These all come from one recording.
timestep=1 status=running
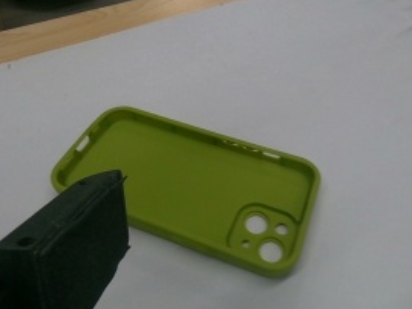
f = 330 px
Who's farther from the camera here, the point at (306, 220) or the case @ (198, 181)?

The case @ (198, 181)

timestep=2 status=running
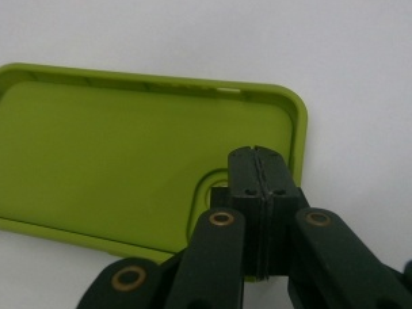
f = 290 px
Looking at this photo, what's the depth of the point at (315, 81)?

13.0 centimetres

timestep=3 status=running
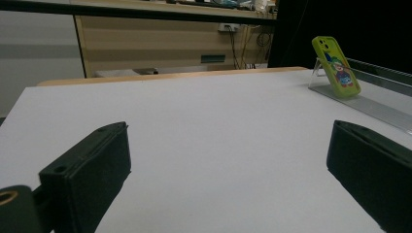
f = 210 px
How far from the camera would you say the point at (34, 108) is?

30.4 centimetres

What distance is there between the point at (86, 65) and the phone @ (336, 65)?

136.7 centimetres

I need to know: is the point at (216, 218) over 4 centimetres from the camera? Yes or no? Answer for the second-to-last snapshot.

Yes

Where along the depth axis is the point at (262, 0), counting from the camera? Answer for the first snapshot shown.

36.0 centimetres

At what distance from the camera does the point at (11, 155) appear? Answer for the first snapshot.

23.3 centimetres

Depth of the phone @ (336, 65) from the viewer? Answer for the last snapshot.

43.5 centimetres

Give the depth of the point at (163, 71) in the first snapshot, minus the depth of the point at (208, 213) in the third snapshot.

10.7 centimetres

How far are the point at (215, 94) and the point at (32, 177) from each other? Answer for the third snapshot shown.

30.2 centimetres

